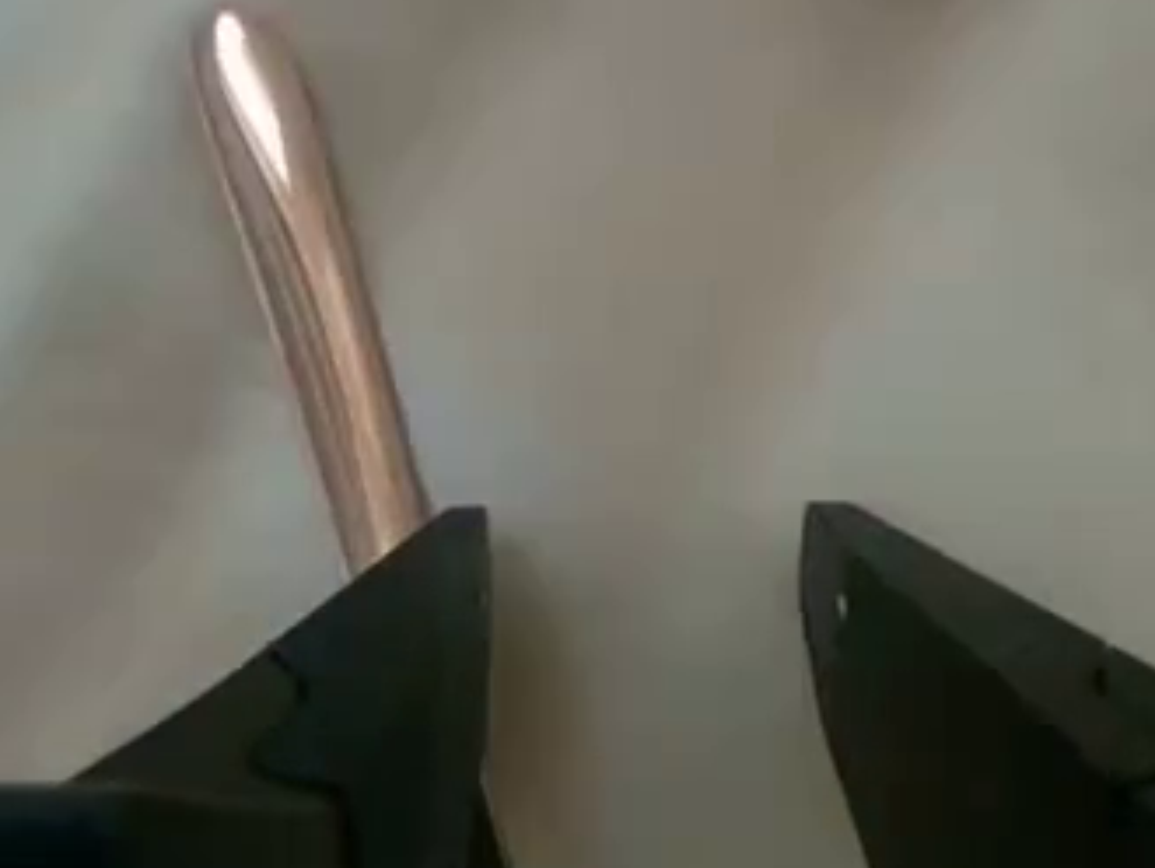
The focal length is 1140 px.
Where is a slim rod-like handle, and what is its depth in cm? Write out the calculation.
Position in the image: (306, 274)
Edges: (259, 300), (360, 271)
Apparent size = √((360 − 259)² + (300 − 271)²) = 105 px
Actual size ≈ 1.2 cm
Depth = focal length × actual size ÷ apparent size = 1140 × 1.2 ÷ 105 = 13.0 cm
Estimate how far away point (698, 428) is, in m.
0.12
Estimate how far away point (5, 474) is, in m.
0.12
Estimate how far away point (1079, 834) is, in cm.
6.1
